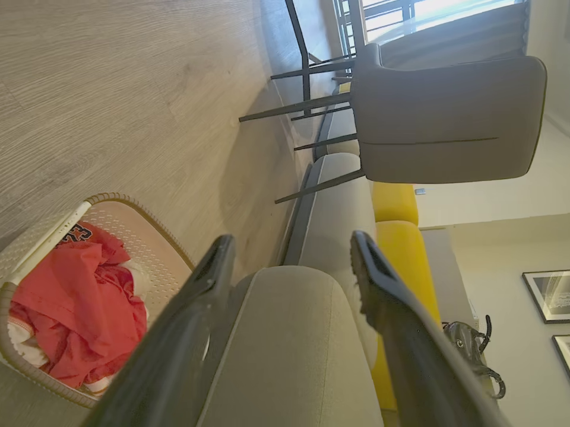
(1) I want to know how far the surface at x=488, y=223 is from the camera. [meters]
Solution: 2.360 m.
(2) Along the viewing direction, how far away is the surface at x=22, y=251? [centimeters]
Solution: 30.7 cm.
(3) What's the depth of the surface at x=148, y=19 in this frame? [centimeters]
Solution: 67.9 cm.
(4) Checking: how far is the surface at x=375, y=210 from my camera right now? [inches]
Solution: 87.3 in.
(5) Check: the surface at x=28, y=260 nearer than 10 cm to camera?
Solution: No.
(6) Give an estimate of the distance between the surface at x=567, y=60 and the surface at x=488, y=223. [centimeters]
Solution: 198.1 cm.
